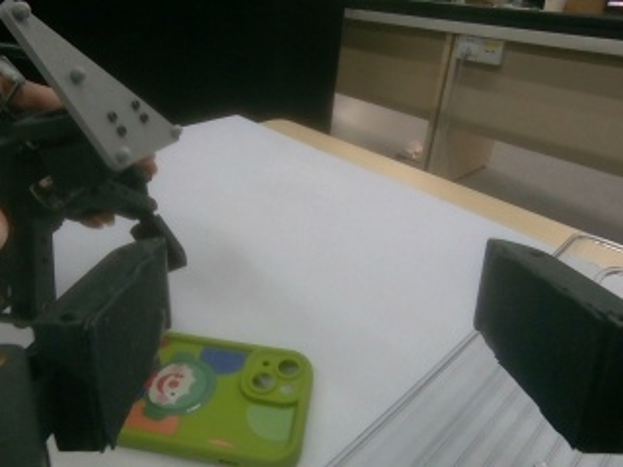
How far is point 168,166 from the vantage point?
0.523 meters

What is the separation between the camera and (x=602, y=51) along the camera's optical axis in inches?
52.27

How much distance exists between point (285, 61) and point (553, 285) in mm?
1613

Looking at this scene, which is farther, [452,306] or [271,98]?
[271,98]

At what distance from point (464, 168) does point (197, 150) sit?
176.5cm

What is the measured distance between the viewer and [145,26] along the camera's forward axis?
107.0 cm

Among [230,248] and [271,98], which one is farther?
[271,98]

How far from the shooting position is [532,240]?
1.396 feet

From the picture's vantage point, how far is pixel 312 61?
150.1 centimetres

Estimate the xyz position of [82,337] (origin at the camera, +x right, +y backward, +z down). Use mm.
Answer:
(-34, -60, 15)

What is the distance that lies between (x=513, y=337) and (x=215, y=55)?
55.22 inches

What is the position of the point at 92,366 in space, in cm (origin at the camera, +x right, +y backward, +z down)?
(-3.3, -6.2, 2.0)

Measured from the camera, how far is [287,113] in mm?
1658

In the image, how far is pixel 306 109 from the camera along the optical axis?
1.608 meters

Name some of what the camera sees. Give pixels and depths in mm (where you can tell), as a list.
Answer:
- clear tray [479,409]
- case [232,395]: 235 mm

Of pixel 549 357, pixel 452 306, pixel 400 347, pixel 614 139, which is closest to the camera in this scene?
pixel 549 357

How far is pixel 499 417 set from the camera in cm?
24.6

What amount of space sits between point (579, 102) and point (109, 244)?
5.104 ft
